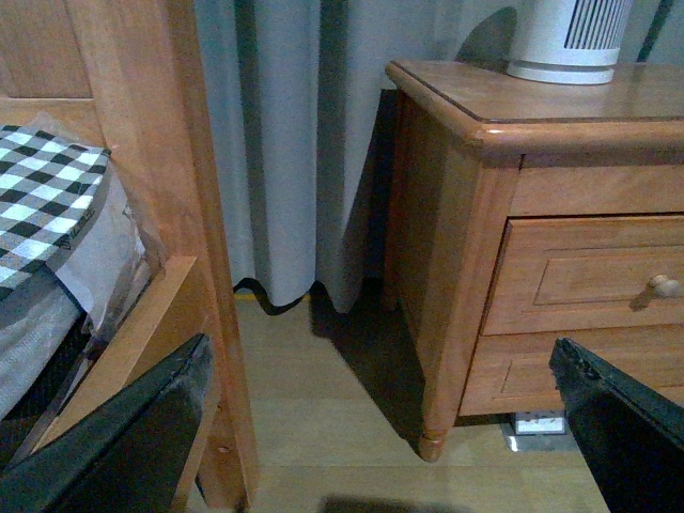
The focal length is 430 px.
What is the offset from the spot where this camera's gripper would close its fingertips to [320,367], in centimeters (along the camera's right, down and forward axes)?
(-4.9, 17.5, 70.1)

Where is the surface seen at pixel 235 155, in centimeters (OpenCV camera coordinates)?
(-18.9, -19.2, 76.2)

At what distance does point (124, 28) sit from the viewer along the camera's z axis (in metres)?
0.269

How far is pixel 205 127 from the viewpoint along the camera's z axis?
0.386 meters

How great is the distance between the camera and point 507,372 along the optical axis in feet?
1.718

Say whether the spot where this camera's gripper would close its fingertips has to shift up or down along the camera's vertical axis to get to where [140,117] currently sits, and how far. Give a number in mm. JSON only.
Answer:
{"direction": "up", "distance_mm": 124}

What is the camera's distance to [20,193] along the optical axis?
0.246 m

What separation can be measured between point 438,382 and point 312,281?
461 mm

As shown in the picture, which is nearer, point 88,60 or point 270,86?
point 88,60

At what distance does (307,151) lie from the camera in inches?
29.91

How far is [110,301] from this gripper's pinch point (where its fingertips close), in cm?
22.2

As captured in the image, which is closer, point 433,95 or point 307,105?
point 433,95

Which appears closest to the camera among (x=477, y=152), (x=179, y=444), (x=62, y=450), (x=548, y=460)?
(x=62, y=450)

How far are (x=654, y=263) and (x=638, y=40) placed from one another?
476mm

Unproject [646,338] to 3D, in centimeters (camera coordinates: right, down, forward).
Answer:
(36.3, 9.0, 50.4)

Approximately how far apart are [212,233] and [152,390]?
1.063 feet

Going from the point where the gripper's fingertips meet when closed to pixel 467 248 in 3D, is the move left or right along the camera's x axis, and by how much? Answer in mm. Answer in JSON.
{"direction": "right", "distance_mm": 112}

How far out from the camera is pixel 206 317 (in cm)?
38.9

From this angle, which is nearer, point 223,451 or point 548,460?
point 223,451

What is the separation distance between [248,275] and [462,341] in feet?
1.853

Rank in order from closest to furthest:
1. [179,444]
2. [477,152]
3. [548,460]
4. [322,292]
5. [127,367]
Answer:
[179,444]
[127,367]
[477,152]
[548,460]
[322,292]

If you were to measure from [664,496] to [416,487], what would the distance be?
1.994 ft

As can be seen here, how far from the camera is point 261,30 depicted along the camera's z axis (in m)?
0.637

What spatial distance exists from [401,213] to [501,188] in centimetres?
34.8

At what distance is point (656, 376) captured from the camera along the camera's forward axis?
0.548m

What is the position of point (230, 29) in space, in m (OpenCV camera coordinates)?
(-0.173, -0.362, 0.657)

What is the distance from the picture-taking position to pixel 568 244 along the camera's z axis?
0.425 meters
